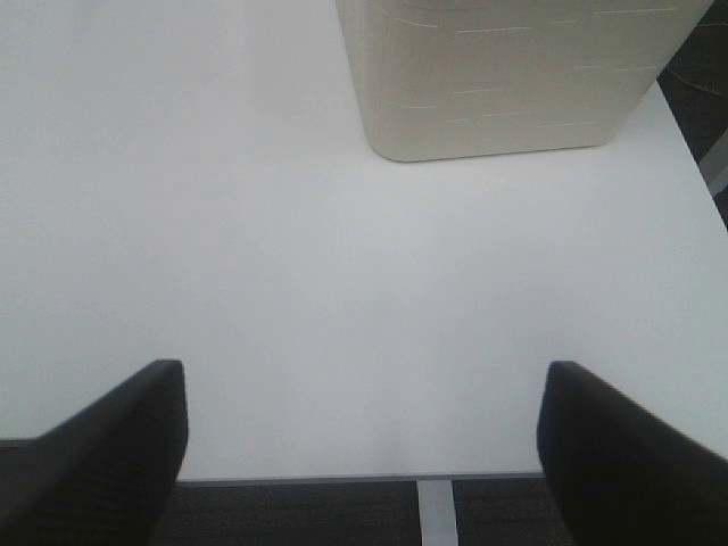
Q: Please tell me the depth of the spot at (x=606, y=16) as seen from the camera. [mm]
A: 342 mm
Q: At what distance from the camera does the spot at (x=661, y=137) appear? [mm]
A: 486 mm
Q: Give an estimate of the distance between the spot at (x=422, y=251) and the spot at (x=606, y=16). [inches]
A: 7.4 in
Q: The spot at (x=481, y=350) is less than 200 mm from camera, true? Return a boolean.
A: false
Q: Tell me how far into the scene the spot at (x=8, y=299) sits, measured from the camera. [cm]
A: 37.8 cm
